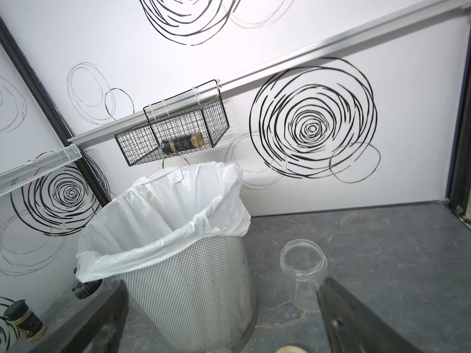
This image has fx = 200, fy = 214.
Which side of the image centre has room free of the dark spice shaker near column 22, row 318, left or right?
a. right b. left
Answer: a
If a horizontal line swept down the image from its top edge, which would it touch first, the jar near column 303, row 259 or the dark spice shaker?
a. the jar b. the dark spice shaker
Answer: a
Measuring in pixels up from the bottom edge of the photo, is the jar at a greater height than the dark spice shaker?
a. no b. yes
Answer: b
If the image were wrongly displayed as its mirror image, which way would one look from the dark spice shaker to find the jar, left or right?
a. right b. left
Answer: b
